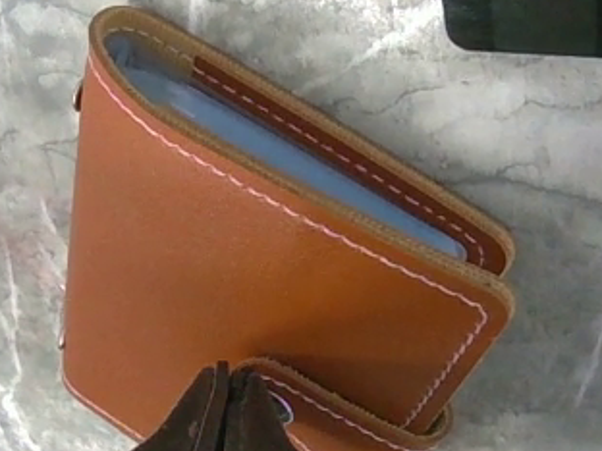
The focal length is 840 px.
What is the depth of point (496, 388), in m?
0.150
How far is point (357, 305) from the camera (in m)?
0.128
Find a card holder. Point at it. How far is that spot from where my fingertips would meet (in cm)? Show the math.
Where the fingertips would meet: pixel (231, 384), depth ~ 14.9 cm
Card holder: pixel (274, 253), depth ~ 13.1 cm
Ahead = object depth - fingertip depth = 13.1 - 14.9 = -1.8 cm
Right of the fingertips ~ 0.7 cm
Down from the fingertips ~ -2.3 cm
Straight-line distance = sqrt(ahead**2 + right**2 + down**2) = sqrt((-1.8)**2 + 0.7**2 + (-2.3)**2) = 3.0 cm
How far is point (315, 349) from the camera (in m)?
0.139
